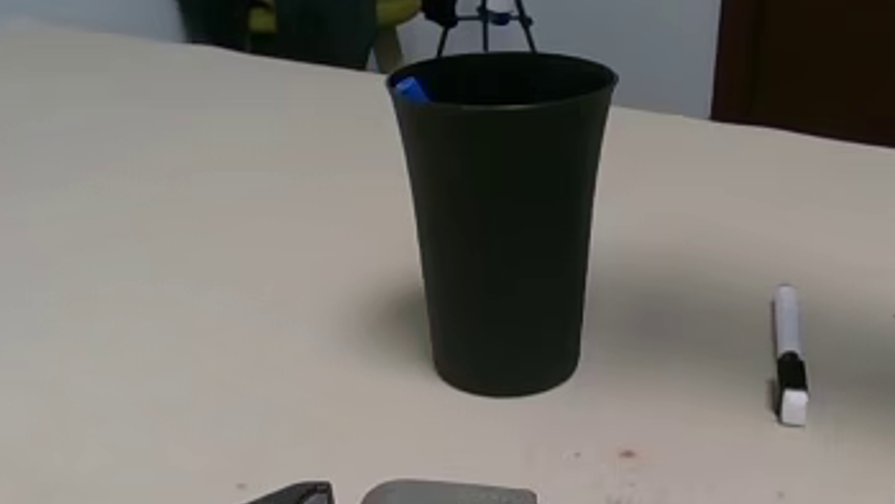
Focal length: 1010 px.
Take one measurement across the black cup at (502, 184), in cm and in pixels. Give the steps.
Physical size: about 13.2 cm
Edge pixels: (502, 55), (502, 395)
Size in the image = 395 - 55 = 340 px
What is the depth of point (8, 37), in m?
1.022
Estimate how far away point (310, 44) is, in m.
1.571
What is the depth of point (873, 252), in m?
0.505
